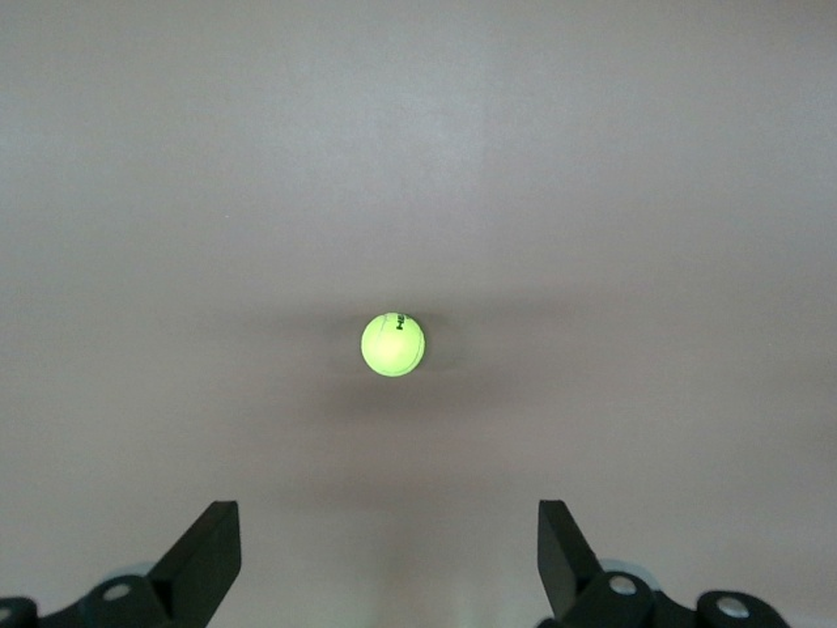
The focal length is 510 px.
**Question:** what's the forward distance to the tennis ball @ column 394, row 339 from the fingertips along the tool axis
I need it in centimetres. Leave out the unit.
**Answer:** 33.4

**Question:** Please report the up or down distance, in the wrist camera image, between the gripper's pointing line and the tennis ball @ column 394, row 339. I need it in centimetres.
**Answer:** up 1.4

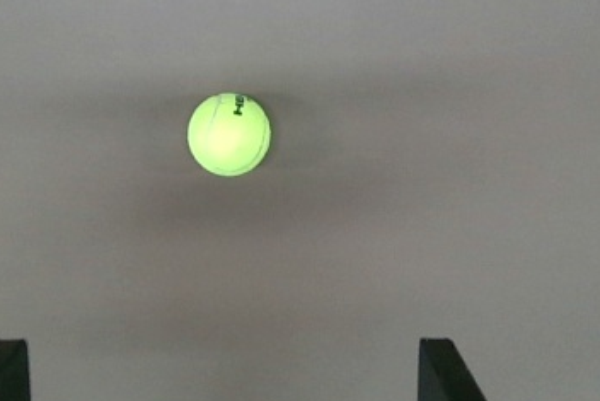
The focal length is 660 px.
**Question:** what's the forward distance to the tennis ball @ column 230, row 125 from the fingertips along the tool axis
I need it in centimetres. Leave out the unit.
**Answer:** 33.3

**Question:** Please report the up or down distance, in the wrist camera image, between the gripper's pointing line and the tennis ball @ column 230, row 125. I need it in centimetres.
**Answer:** up 1.6

